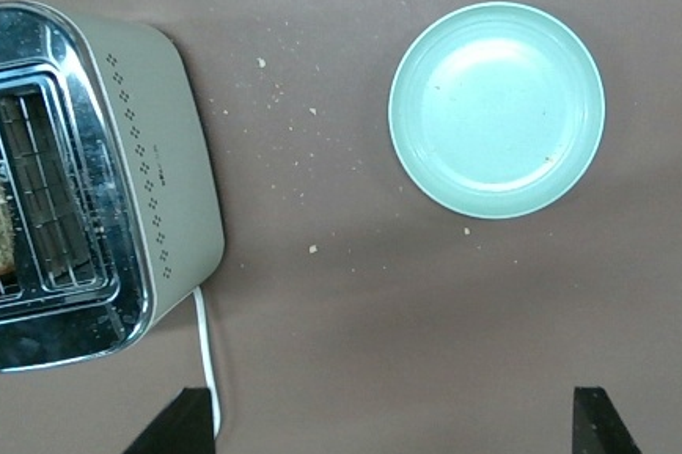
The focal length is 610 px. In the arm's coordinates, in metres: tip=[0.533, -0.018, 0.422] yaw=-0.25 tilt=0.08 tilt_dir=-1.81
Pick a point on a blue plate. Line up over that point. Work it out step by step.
Blue plate: at (497, 91)
Going straight down, the gripper lands at: (422, 160)
Offset right in the picture: about 0.072 m
Offset up in the picture: about 0.062 m
Picture right, in the arm's axes = (cos(yaw), sin(yaw)) = (cos(-0.25), sin(-0.25)) = (0.969, -0.247)
Picture up, in the arm's axes = (-sin(yaw), cos(yaw)) = (0.247, 0.969)
Move = offset right * picture right + offset up * picture up = 0.072 * (0.969, -0.247) + 0.062 * (0.247, 0.969) = (0.085, 0.042) m
Target = tip + move = (0.533, -0.018) + (0.085, 0.042) = (0.618, 0.024) m
Length of the move = sqrt(0.085^2 + 0.042^2) = 0.095 m
Lined up already (within 0.02 m)? 0.095 >= 0.02, so no
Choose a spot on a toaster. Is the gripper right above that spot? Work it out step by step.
Toaster: at (77, 101)
Going straight down, the gripper lands at: (422, 160)
Offset right in the picture: about -0.221 m
Offset up in the picture: about 0.069 m
Picture right, in the arm's axes = (cos(yaw), sin(yaw)) = (cos(-0.25), sin(-0.25)) = (0.969, -0.247)
Picture up, in the arm's axes = (-sin(yaw), cos(yaw)) = (0.247, 0.969)
Move = offset right * picture right + offset up * picture up = -0.221 * (0.969, -0.247) + 0.069 * (0.247, 0.969) = (-0.197, 0.121) m
Target = tip + move = (0.533, -0.018) + (-0.197, 0.121) = (0.336, 0.103) m
Length of the move = sqrt((-0.197)^2 + 0.121^2) = 0.231 m
Lined up (within 0.02 m)? 0.231 >= 0.02, so no
